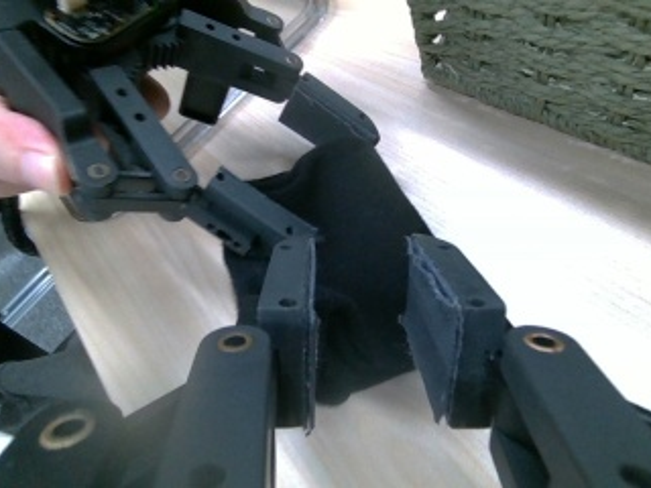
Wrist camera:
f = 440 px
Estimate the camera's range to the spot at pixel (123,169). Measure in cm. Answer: Seen from the camera, the spot at pixel (123,169) lies at a depth of 13 cm.
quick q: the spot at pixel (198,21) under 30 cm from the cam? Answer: Yes.
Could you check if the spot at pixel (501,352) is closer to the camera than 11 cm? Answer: Yes.
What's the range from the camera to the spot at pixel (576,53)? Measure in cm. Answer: The estimated depth of the spot at pixel (576,53) from the camera is 14 cm.
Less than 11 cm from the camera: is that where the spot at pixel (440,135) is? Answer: No.
